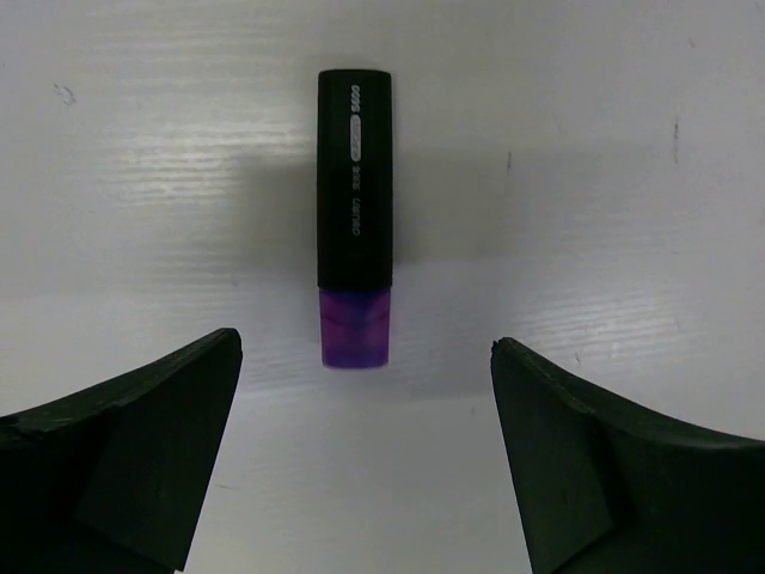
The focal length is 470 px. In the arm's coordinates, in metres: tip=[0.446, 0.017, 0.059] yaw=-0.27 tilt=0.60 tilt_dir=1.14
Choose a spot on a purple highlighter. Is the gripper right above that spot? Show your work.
Purple highlighter: pixel (354, 162)
Spot straight below the gripper: (359, 316)
Gap right in the picture ≈ -0.002 m
Gap up in the picture ≈ 0.055 m
Picture right, in the arm's axes = (cos(yaw), sin(yaw)) = (cos(-0.27), sin(-0.27)) = (0.964, -0.267)
Picture up, in the arm's axes = (-sin(yaw), cos(yaw)) = (0.267, 0.964)
Move = gap right × picture right + gap up × picture up = -0.002 × (0.964, -0.267) + 0.055 × (0.267, 0.964) = (0.013, 0.054) m
New position = tip + move = (0.446, 0.017) + (0.013, 0.054) = (0.459, 0.071) m
Distance to move = √(0.013² + 0.054²) = 0.056 m
Lined up (within 0.02 m)? 0.056 ≥ 0.02, so no
